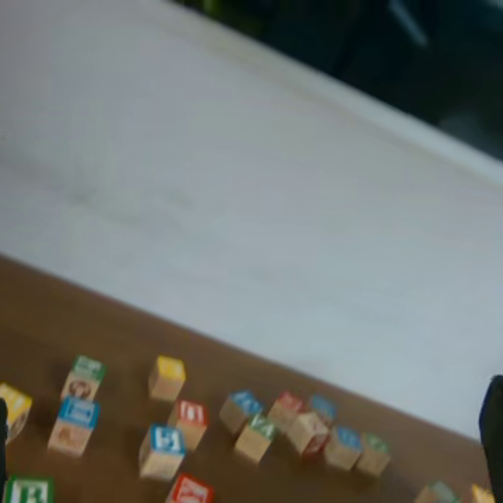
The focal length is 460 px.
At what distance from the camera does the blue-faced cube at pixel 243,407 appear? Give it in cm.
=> 48.6 centimetres
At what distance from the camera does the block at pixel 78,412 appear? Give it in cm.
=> 37.8 centimetres
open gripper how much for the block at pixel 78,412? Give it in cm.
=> 3.0 centimetres
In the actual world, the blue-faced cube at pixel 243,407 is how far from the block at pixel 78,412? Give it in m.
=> 0.180 metres
